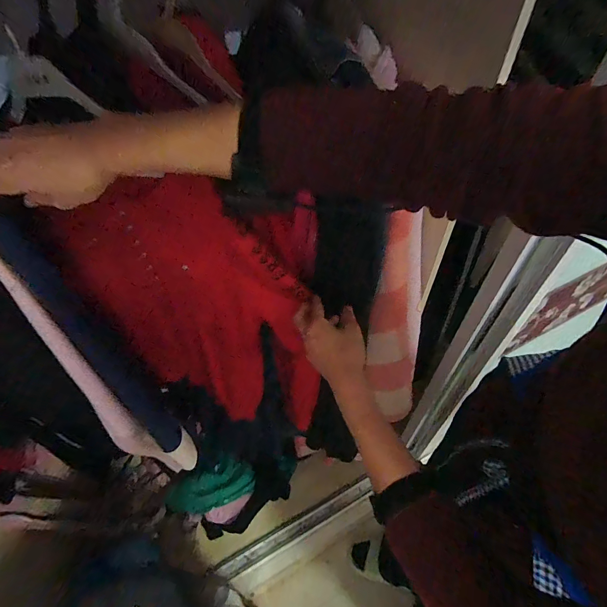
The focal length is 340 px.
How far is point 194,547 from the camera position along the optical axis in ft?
3.313

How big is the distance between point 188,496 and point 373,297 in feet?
2.872

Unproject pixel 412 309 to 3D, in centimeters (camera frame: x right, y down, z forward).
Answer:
(21.5, 1.1, 67.2)

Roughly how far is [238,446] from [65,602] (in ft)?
1.669

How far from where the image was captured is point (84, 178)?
291mm

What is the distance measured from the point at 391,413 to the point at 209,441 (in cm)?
61.0

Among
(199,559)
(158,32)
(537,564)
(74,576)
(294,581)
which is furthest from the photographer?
(294,581)

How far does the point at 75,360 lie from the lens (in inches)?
16.95

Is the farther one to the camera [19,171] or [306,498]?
[306,498]

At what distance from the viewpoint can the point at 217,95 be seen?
1.447ft

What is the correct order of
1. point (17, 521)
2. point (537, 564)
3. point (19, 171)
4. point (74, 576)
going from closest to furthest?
point (19, 171) → point (537, 564) → point (17, 521) → point (74, 576)

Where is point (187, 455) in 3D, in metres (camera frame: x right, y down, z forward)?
(-0.196, 0.257, 0.578)

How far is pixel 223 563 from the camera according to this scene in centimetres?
100.4

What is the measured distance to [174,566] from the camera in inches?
37.39

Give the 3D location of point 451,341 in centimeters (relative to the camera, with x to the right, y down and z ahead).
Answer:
(31.0, 8.1, 71.6)

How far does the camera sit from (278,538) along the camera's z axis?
1.060 m

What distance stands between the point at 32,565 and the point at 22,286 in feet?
2.627

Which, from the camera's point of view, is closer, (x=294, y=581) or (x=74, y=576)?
(x=74, y=576)

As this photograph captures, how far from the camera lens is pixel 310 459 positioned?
1.124 meters

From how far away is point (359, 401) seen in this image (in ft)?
1.209

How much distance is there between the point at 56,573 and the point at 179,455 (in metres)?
0.561

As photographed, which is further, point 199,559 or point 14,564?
point 199,559

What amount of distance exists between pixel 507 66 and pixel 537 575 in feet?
1.919
